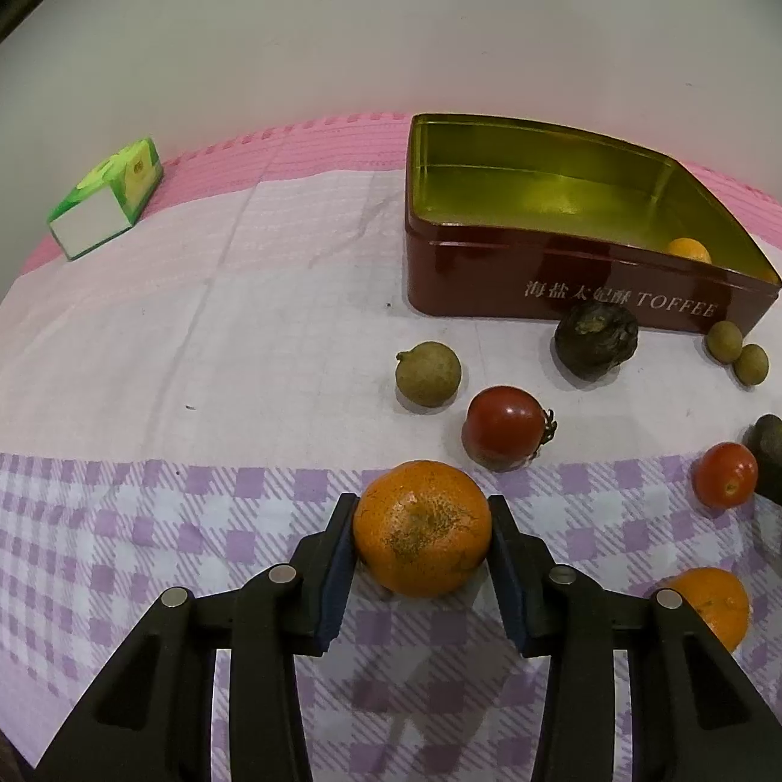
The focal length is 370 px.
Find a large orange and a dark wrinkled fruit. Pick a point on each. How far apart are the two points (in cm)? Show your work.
Large orange: pixel (420, 522), depth ≈ 9.5 cm
Dark wrinkled fruit: pixel (597, 335), depth ≈ 14.2 cm
Difference in the image plane ≈ 9.7 cm
Depth difference = 14.2 − 9.5 = 4.7 cm
Total distance = √(difference in the image plane² + depth difference²) = √(9.7² + 4.7²) = 10.8 cm
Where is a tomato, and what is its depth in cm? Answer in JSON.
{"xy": [724, 479], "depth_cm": 11.1}
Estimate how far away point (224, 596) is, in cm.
7.2
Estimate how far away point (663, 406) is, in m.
0.152
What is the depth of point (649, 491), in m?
0.132
